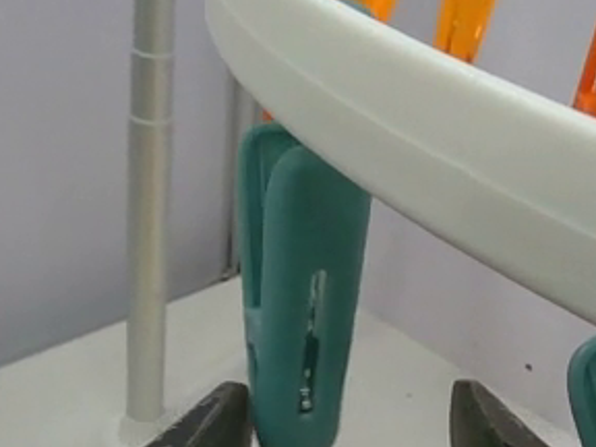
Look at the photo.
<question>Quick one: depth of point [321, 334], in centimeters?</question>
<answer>12.1 centimeters</answer>
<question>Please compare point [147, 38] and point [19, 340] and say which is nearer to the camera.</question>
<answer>Point [147, 38]</answer>
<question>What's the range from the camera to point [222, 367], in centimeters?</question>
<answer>66.8 centimeters</answer>
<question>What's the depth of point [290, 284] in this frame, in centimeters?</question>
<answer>11.5 centimeters</answer>
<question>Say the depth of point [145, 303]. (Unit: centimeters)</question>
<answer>50.2 centimeters</answer>
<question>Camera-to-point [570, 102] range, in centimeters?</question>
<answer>55.4 centimeters</answer>
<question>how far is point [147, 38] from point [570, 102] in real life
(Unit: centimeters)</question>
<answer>29.2 centimeters</answer>
